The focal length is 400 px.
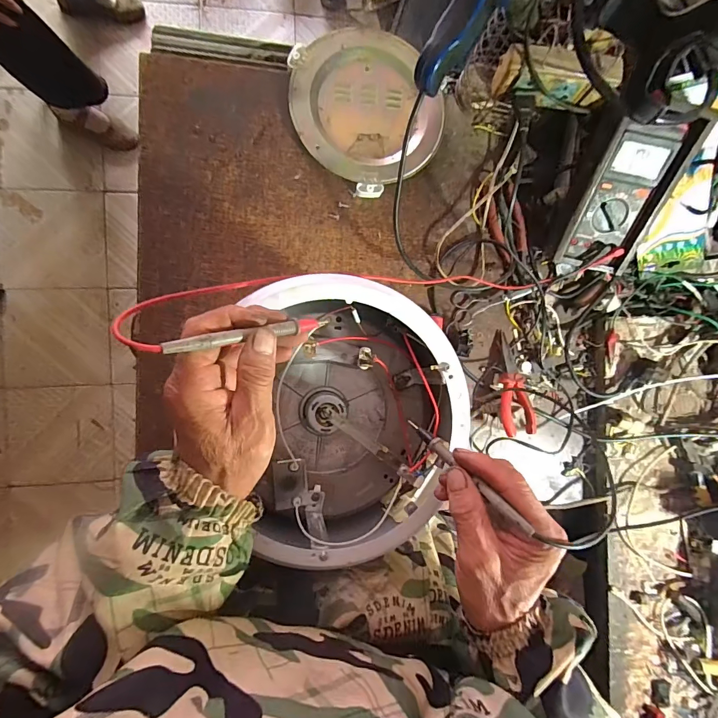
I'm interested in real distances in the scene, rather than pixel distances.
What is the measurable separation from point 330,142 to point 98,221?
3.012 ft

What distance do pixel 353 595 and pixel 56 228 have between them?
4.022 feet

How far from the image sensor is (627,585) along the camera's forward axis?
58.0cm

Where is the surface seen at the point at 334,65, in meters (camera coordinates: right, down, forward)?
(-0.032, -0.383, 0.517)

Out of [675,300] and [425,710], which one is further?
[675,300]

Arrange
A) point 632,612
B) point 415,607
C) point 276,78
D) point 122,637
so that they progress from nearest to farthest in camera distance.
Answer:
point 122,637
point 415,607
point 276,78
point 632,612

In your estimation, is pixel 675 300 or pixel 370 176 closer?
pixel 370 176

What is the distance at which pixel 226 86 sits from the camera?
1.628 feet

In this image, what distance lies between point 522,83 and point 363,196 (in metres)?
0.215

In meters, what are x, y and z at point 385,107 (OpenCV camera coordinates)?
(0.036, -0.336, 0.529)

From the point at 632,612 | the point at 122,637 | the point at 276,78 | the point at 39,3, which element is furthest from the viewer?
the point at 39,3

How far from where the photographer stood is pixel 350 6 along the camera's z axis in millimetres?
1248

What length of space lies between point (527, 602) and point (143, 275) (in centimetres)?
51.0

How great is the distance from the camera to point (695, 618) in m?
0.576

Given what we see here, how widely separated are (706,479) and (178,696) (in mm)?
693

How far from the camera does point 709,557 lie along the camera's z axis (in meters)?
0.575

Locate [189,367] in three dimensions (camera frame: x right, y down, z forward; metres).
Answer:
(-0.102, 0.005, 0.240)

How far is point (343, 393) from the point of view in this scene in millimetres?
410

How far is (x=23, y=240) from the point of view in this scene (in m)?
1.041

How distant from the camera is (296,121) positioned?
50.3 cm

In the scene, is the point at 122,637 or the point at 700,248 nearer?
the point at 122,637

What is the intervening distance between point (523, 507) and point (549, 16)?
47.7 centimetres

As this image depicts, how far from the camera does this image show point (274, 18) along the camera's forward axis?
1.210 meters
